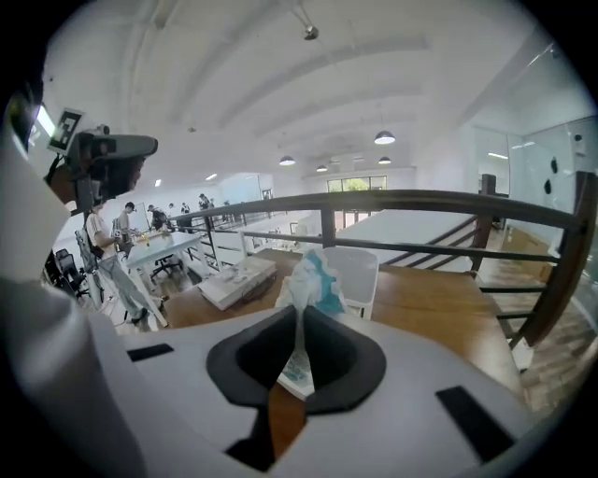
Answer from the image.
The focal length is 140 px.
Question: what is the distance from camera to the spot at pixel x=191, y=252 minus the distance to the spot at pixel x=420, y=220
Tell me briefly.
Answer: 898 mm.

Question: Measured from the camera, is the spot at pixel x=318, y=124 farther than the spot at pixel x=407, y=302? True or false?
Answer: true

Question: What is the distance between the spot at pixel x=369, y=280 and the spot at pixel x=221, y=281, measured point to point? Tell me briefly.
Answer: Looks like 496 mm.

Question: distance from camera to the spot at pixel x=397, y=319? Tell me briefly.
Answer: The depth is 284 mm.

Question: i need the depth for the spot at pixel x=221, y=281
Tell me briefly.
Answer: Roughly 477 mm.

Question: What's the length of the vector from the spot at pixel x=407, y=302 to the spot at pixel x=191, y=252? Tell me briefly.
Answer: Approximately 3285 mm.

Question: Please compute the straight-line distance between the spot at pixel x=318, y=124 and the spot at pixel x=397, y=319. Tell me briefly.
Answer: Roughly 5819 mm.

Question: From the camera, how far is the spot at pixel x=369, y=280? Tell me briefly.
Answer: Somewhere near 327 mm.

